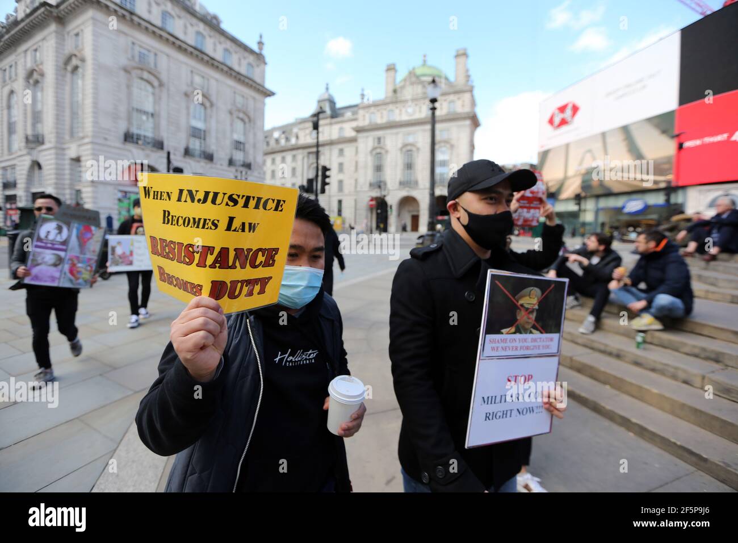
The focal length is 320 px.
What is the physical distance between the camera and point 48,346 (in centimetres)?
335

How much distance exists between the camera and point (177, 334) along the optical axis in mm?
781

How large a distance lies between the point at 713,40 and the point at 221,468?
5.50 meters

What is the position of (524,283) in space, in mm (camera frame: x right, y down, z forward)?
(662, 50, 1375)

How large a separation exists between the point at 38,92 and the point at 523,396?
3752cm

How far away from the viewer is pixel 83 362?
3898 mm

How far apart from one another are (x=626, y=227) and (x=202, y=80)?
1577 inches

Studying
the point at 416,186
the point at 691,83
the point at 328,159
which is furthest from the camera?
the point at 328,159

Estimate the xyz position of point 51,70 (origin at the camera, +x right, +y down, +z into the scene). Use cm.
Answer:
(-2298, -1458, 2338)

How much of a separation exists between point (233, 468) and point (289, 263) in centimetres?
73

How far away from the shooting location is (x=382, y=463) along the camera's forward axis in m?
2.38

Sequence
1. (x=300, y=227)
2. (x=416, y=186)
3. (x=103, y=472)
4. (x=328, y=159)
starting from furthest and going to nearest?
(x=328, y=159) → (x=416, y=186) → (x=103, y=472) → (x=300, y=227)

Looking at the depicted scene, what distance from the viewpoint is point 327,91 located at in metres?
61.7

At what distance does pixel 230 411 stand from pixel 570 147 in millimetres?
36621

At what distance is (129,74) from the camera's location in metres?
24.5

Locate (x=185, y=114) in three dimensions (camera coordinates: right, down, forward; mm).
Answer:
(-16094, -13756, 28266)

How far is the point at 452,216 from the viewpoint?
1.53 metres

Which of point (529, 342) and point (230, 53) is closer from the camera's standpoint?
point (529, 342)

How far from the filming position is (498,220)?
4.75 feet

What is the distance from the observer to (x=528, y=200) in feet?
8.04

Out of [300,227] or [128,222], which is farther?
[128,222]

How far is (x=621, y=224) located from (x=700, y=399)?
31.7 meters

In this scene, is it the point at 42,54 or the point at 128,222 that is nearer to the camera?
the point at 128,222
